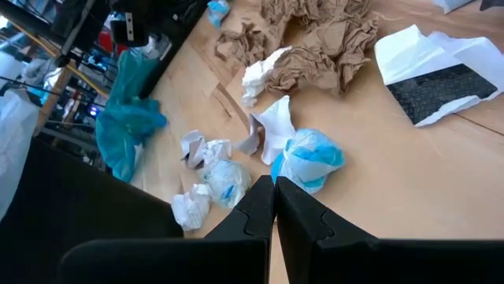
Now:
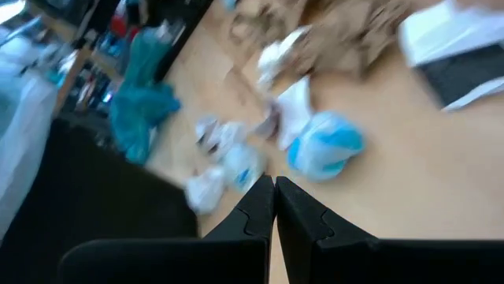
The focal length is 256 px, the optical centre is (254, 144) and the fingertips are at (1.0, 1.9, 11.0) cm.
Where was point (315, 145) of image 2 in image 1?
[297, 161]
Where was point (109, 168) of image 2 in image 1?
[93, 185]
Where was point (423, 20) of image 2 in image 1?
[392, 43]
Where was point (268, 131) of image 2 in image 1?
[253, 147]
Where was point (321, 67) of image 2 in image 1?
[303, 85]
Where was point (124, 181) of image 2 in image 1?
[108, 199]
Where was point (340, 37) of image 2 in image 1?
[320, 56]
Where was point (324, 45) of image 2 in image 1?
[305, 63]
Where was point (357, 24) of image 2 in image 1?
[336, 44]
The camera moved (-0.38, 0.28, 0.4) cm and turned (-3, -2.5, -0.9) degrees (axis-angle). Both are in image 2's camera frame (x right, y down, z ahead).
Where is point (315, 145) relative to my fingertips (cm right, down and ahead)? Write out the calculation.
In image 1: (297, 161)
Lens distortion: small
With the camera's turn undone = (297, 161) rotated by (3, 2.5, 0.9) degrees = (308, 148)
Disparity in x = 308 - 315 = -7 px, too small to triangulate
Estimated depth: about 16.9 cm
Right of the camera = (x - centre x) * depth / focal length = (315 - 254) * 16.9 / 256 = 4.0 cm
Down from the camera = (y - centre y) * depth / focal length = (145 - 144) * 16.9 / 256 = 0.1 cm
From the fingertips = (right, down, depth) - fingertips = (4.0, 0.1, 16.9) - (1.0, 1.9, 11.0) = (3.0, -1.8, 5.9) cm
If I closed now, would that point be between the fingertips? no
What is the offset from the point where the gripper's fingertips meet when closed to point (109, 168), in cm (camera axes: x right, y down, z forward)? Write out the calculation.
In image 1: (93, 185)
Lens distortion: small
With the camera's turn undone = (93, 185) rotated by (3, 2.5, 0.9) degrees = (109, 168)
Disparity in x = 109 - 109 = 0 px, too small to triangulate
Estimated depth: about 25.5 cm
Right of the camera = (x - centre x) * depth / focal length = (109 - 254) * 25.5 / 256 = -14.4 cm
Down from the camera = (y - centre y) * depth / focal length = (168 - 144) * 25.5 / 256 = 2.4 cm
From the fingertips = (right, down, depth) - fingertips = (-14.4, 2.4, 25.5) - (1.0, 1.9, 11.0) = (-15.4, 0.5, 14.5) cm
If I closed now, would that point be between the fingertips? no
